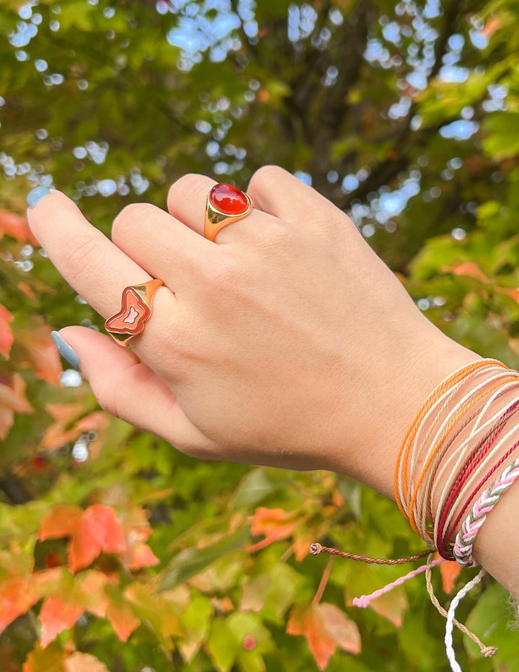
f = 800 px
Between the point at column 447, row 505 and the red cabochon stone, the object deeper in the scene is the red cabochon stone.
The distance of the orange string bracelet at column 420, row 418 from the red cabochon stone at column 228, row 199 is about 9.1 cm.
From the point at column 447, row 505 to the red oval gemstone ring at column 225, row 208 it is 11.3 cm.
